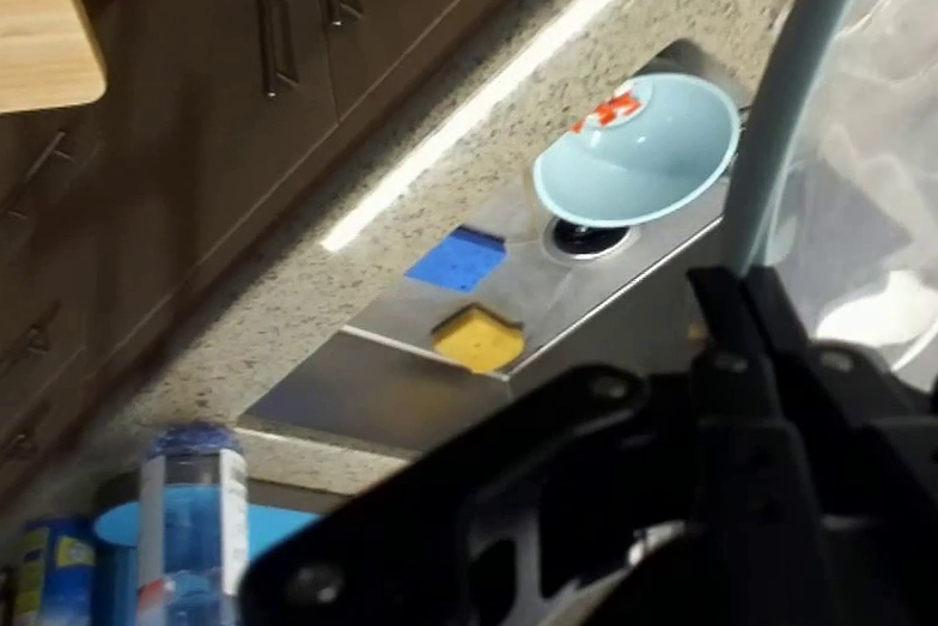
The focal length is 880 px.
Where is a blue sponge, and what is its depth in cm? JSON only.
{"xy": [460, 259], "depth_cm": 90.4}
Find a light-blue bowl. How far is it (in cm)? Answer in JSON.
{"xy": [649, 156], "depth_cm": 82.8}
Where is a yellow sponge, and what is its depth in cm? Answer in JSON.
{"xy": [477, 340], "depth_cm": 102.1}
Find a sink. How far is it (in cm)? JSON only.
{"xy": [396, 400], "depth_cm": 95.8}
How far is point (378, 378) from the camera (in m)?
0.961
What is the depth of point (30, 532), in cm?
80.6
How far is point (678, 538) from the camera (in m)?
0.099
